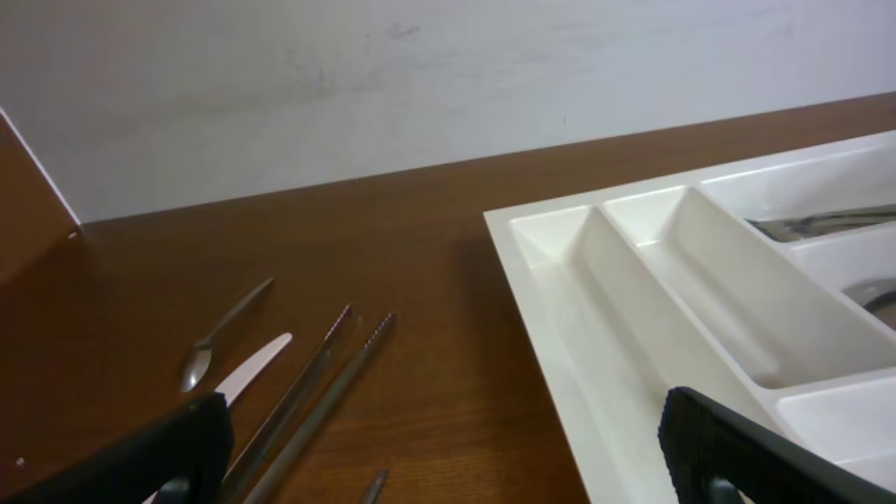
- Looking at the picture, is the metal utensil seen at (x=198, y=361) to the right or to the left of the fingertips?
- Left.
- Looking at this image, is the metal utensil seen at (x=198, y=361) placed to the right or the left of the tray seen at (x=669, y=301)?
- Left.
